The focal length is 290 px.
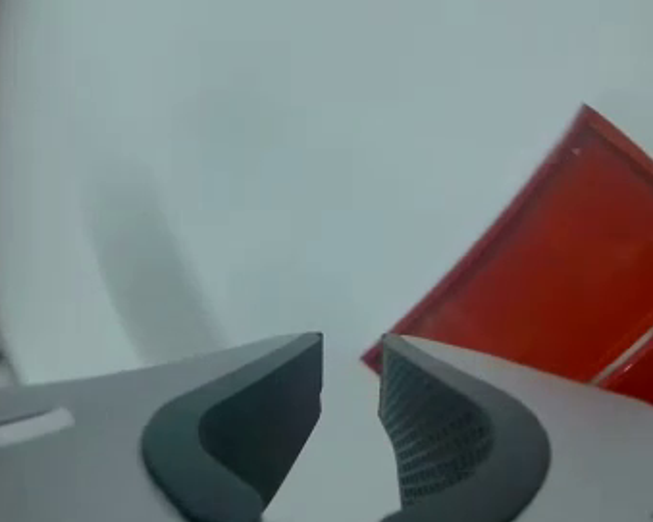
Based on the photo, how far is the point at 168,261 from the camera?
41.1 centimetres

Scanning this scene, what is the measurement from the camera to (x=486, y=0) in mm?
176

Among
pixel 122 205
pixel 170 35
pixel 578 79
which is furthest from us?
pixel 122 205

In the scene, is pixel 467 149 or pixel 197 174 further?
pixel 197 174

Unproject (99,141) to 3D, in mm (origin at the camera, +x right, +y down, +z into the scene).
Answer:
(-377, -177, 389)

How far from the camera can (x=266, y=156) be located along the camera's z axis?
307 millimetres

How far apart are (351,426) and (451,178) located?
345 millimetres

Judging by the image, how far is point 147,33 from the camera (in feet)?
1.000

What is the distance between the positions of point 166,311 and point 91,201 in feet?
0.772

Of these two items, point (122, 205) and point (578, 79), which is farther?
point (122, 205)

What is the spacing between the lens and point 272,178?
0.313 m

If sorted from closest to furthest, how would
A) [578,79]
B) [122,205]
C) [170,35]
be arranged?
1. [578,79]
2. [170,35]
3. [122,205]

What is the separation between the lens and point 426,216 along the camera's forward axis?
0.896 feet

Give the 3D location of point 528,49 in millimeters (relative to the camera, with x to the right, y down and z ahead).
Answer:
(184, -187, 182)

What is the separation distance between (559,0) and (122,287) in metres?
0.720

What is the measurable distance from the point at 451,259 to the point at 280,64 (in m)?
0.274

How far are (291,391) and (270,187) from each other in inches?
10.31

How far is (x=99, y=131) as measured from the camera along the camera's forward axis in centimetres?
38.4

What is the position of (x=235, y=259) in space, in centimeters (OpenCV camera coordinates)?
(-11.4, -0.1, 36.6)

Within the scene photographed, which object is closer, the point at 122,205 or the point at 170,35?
the point at 170,35

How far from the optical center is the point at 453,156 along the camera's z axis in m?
0.245

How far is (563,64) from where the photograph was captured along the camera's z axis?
0.176m
